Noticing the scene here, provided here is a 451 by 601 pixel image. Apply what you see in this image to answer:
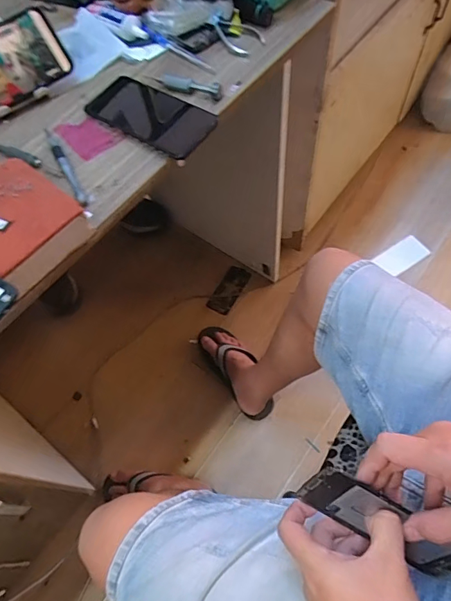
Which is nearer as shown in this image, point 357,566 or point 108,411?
point 357,566

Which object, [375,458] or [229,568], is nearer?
[375,458]

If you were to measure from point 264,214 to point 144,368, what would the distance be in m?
0.509

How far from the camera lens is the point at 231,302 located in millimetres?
1216

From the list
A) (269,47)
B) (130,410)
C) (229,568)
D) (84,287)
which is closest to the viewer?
(229,568)

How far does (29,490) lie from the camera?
0.701 m

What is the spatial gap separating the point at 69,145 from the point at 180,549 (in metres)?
0.469

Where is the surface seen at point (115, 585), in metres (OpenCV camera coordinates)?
(-0.116, 0.301, 0.441)

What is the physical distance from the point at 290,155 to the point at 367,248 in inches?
20.87

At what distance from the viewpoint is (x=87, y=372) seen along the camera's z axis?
3.713ft

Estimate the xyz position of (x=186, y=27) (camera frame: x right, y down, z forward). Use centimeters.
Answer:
(-5.3, -37.2, 56.7)

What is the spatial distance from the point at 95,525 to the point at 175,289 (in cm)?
78.2

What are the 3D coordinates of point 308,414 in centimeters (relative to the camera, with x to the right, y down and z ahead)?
(21.0, 28.8, 105.3)

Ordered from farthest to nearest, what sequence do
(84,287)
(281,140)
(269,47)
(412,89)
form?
(412,89) > (84,287) > (281,140) > (269,47)

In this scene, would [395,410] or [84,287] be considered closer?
[395,410]

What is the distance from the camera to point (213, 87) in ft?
1.609

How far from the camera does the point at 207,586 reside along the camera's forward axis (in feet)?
1.341

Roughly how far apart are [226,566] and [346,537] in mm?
124

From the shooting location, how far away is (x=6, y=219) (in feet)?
1.269

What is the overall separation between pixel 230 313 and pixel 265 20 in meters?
0.758

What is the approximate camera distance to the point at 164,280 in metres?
1.219

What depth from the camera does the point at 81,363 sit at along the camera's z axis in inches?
44.58

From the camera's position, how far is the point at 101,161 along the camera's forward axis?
468 millimetres
